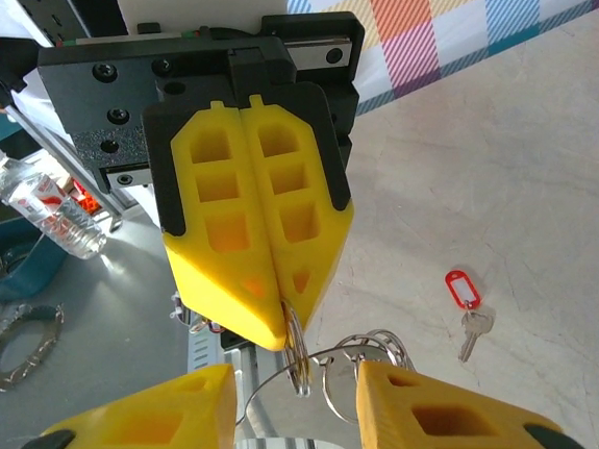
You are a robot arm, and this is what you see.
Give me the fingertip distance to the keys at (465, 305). 34.9 cm
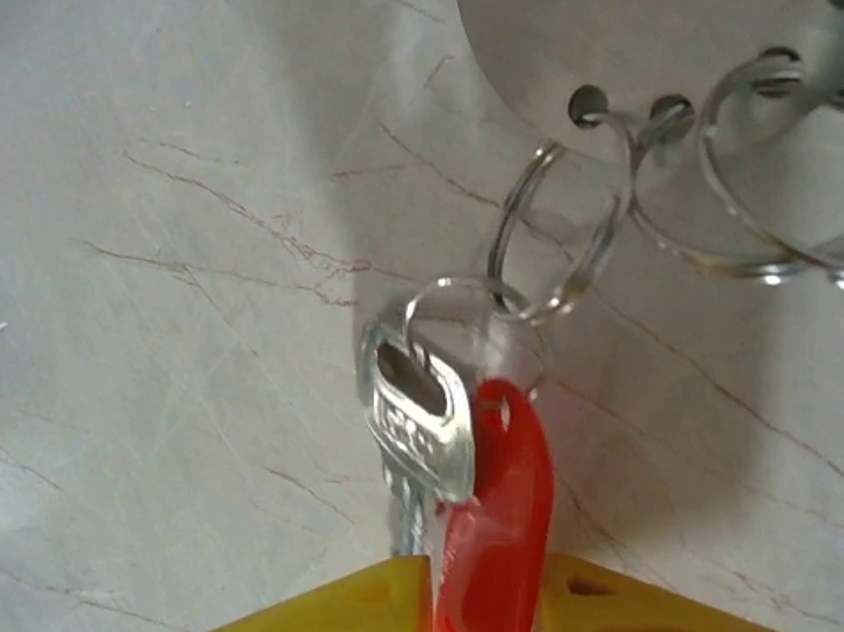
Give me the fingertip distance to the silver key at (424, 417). 2.6 cm
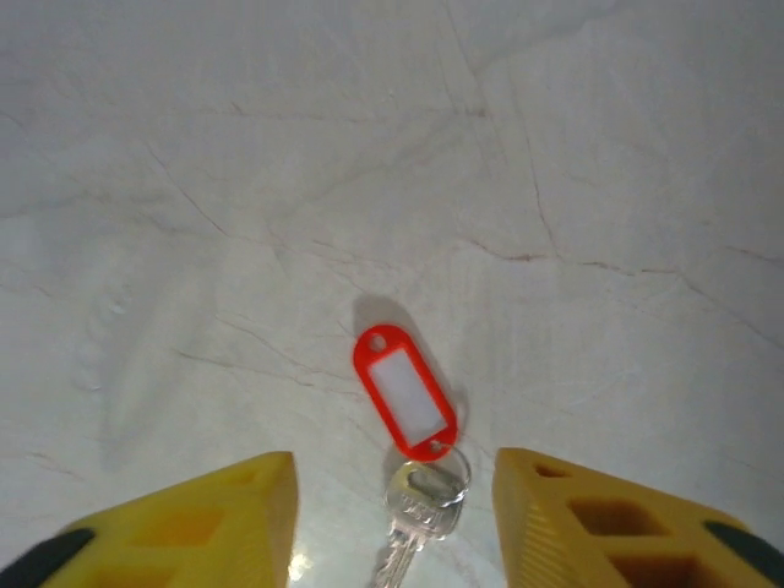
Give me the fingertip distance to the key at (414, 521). 7.7 cm
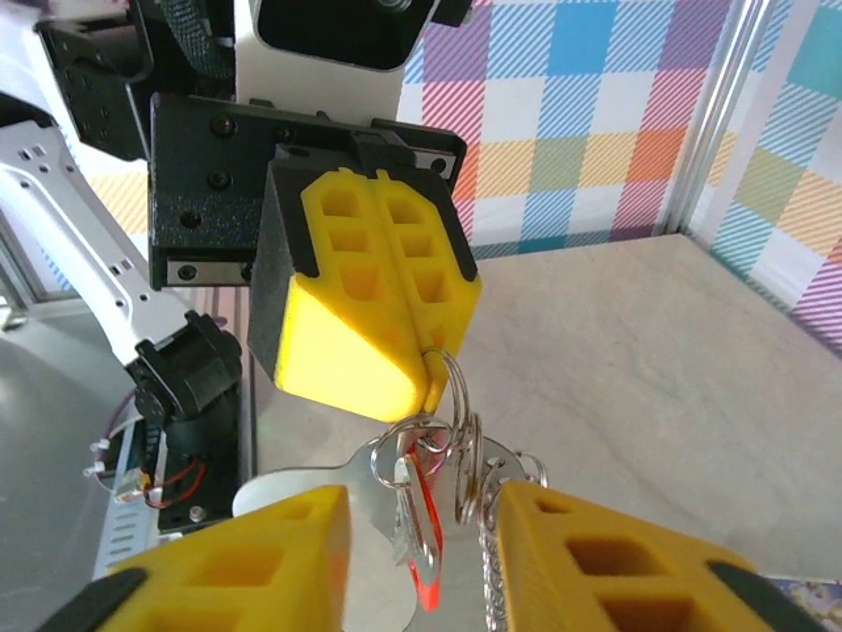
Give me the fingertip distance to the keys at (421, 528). 2.3 cm
